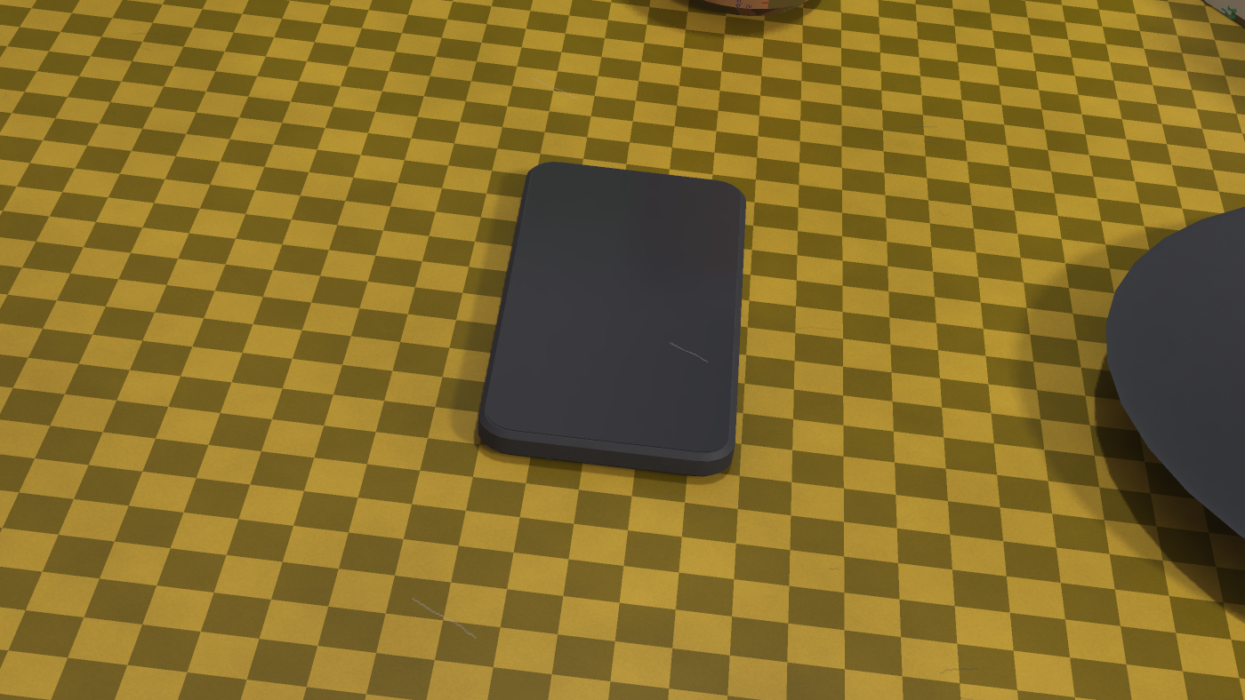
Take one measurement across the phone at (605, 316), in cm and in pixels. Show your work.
Real span ≈ 7.0 cm
Edges: (501, 304), (739, 332)
Apparent span = sqrt((739 - 501)^2 + (332 - 304)^2) = 240 px
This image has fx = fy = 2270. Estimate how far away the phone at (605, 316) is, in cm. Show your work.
Depth = focal length * real span / apparent span = 2270 * 7.0 / 240 = 66.2 cm
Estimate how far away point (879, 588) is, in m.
0.589
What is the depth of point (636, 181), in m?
0.726
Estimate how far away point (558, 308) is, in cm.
66.4
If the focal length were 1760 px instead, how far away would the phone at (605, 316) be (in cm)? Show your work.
Depth = focal length * real span / apparent span = 1760 * 7.0 / 240 = 51.3 cm
